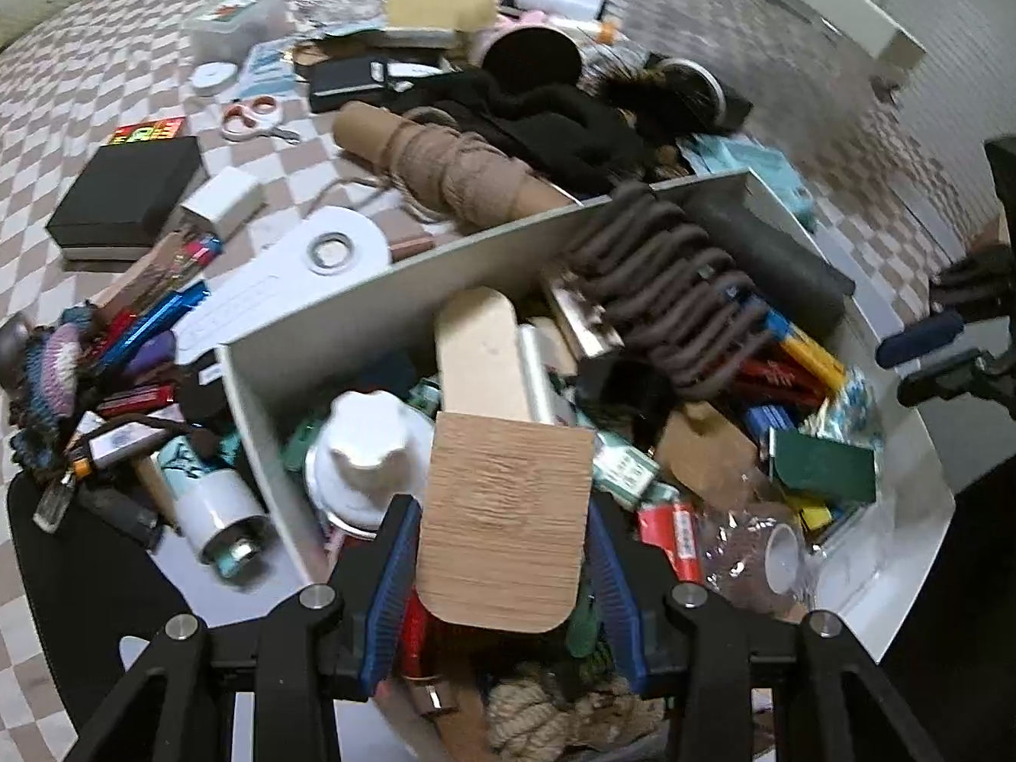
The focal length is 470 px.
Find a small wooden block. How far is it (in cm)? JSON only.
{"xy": [504, 510], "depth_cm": 10.8}
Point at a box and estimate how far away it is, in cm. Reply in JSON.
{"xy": [271, 369], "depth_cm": 15.5}
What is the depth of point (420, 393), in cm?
18.5
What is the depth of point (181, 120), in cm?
28.7
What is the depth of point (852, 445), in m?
0.167
